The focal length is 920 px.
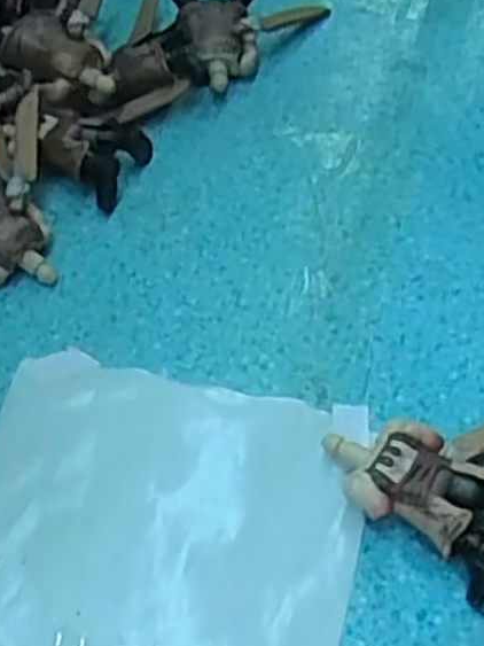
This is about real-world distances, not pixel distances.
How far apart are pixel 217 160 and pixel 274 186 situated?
0.087ft

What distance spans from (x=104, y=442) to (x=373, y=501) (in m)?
0.085

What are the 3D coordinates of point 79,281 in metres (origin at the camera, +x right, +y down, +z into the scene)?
(-0.059, -0.015, 0.329)

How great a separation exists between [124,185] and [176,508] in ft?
0.449

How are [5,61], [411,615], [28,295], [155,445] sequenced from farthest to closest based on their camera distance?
[5,61]
[28,295]
[155,445]
[411,615]

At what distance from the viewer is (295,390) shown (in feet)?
0.998

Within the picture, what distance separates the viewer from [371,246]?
342mm

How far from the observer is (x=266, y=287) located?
13.00 inches

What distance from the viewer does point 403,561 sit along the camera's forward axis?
0.271m

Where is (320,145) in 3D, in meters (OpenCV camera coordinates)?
(0.031, -0.071, 0.373)

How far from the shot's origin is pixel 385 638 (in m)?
0.258

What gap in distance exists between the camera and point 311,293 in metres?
0.329

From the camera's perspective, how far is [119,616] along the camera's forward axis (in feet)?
0.835

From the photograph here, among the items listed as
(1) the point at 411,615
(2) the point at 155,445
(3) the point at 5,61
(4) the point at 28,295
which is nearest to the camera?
(1) the point at 411,615

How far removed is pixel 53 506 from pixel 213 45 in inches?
8.21

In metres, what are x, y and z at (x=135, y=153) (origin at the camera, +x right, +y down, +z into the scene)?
(-0.042, -0.066, 0.358)

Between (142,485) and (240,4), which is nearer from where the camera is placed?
(142,485)

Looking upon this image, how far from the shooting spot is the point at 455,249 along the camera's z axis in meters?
0.343

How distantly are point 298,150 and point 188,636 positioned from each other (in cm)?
19.8

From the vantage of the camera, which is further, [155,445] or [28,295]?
[28,295]

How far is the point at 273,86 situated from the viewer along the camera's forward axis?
39.2 centimetres

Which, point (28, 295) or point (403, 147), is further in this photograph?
point (403, 147)

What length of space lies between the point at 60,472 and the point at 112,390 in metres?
0.034
